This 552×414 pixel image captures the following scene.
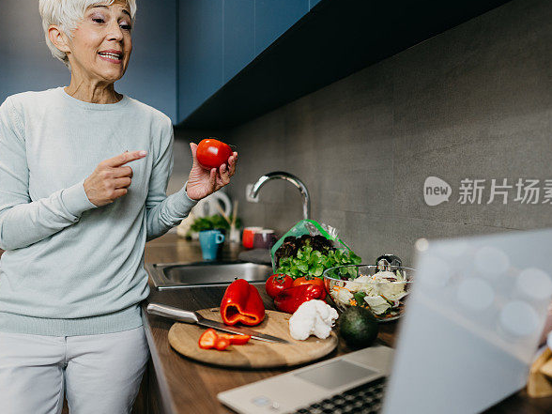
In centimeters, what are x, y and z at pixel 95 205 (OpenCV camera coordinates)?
(-40, 0, 103)

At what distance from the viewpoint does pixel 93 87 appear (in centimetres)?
121

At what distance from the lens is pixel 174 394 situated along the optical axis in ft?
2.17

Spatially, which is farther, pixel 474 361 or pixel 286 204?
pixel 286 204

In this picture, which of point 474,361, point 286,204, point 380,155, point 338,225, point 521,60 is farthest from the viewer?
point 286,204

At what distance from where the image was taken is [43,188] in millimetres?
1130

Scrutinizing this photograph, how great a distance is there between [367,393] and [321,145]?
3.89 ft

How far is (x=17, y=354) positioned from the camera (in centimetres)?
107

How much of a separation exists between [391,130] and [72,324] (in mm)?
954

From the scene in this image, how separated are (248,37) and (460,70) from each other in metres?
0.56

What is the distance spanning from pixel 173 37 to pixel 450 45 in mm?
1983

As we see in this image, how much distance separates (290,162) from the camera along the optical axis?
2026mm

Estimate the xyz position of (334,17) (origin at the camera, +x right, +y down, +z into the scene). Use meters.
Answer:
(0.12, -0.37, 0.92)

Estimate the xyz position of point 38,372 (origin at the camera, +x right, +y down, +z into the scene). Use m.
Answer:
(-0.55, 0.38, 1.09)

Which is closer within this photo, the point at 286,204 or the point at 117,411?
the point at 117,411

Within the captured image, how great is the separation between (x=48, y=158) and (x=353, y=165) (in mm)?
878

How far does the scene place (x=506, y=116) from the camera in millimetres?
925

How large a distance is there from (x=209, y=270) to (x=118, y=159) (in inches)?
35.6

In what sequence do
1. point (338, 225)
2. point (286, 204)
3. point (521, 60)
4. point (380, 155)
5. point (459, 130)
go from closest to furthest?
point (521, 60), point (459, 130), point (380, 155), point (338, 225), point (286, 204)

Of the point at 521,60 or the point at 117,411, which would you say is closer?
the point at 521,60

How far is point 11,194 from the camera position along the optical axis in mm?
1123

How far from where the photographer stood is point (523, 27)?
883mm

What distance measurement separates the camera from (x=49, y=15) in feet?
3.88
